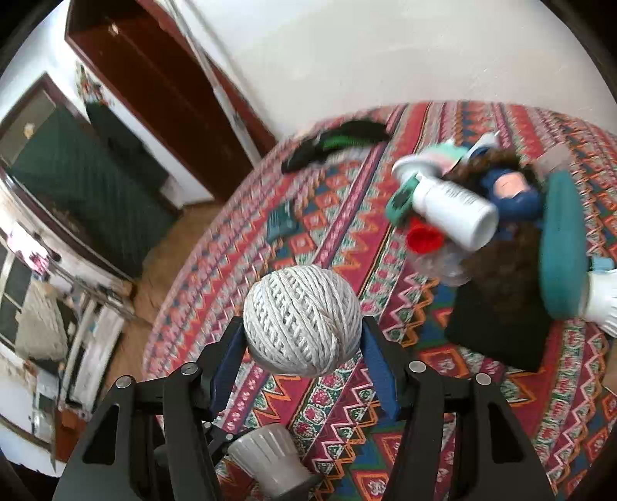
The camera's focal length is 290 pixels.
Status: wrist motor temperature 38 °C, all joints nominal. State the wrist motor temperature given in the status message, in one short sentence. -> The wrist motor temperature is 38 °C.
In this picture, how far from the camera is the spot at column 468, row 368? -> The spot at column 468, row 368 sits 174mm from the camera.
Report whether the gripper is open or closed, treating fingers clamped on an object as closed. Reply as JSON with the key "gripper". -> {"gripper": "closed"}
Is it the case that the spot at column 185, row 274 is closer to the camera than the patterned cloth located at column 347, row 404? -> No
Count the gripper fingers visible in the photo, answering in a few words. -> Two gripper fingers.
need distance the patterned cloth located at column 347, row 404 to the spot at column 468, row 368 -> The 3D distance between the patterned cloth located at column 347, row 404 and the spot at column 468, row 368 comes to 107mm.
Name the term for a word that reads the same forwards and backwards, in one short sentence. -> Such a word is called a palindrome.
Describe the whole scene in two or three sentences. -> A ball of pale string or yarn sits between the fingertips of a dark gripper, above a surface covered in a red, multicoloured patterned cloth. A cluttered pile on the right includes a white bottle, a red item and a teal object. The room behind has a pale wall, a dark brown door-like panel and some furniture on the left.
